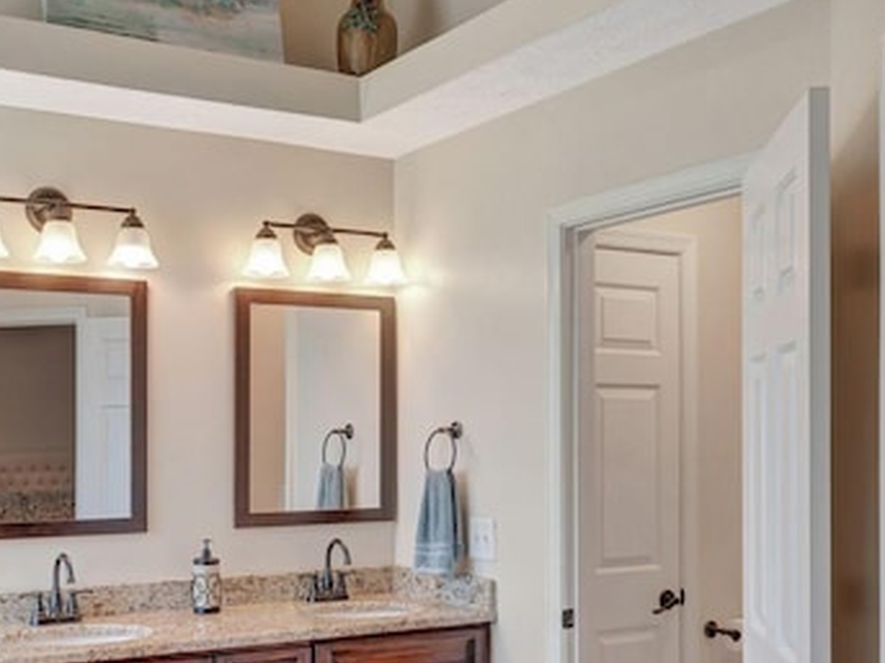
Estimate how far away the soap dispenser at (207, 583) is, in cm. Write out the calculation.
Endpoints: (206, 541), (206, 616)
True size ≈ 24.2 cm
Size in the image = 616 − 541 = 75 px
Focal length ≈ 1170 px
Distance = focal length × true size ÷ size in the image = 1170 × 24.2 ÷ 75 = 377.5 cm
